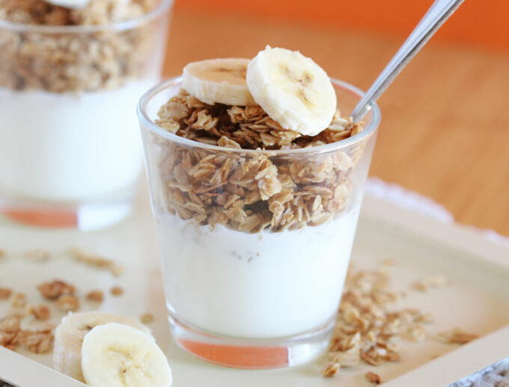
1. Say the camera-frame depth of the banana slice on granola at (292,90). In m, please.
0.382 meters
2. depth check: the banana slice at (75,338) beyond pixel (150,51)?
no
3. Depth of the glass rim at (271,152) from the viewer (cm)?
36.9 centimeters
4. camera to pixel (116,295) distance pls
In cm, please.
45.8 centimeters
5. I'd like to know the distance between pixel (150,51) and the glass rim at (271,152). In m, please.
0.168 meters
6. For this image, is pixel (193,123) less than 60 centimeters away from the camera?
yes
